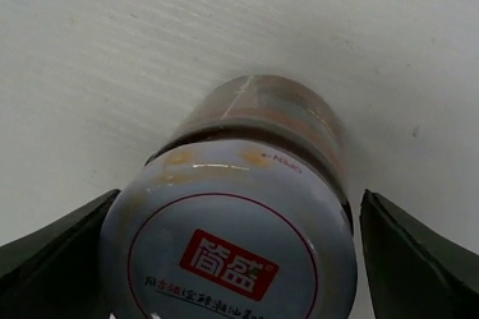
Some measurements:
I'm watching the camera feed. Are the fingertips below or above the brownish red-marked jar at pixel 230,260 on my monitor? Above.
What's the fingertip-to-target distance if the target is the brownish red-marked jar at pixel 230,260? 1.5 in.
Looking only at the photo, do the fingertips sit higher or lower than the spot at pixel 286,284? Higher.
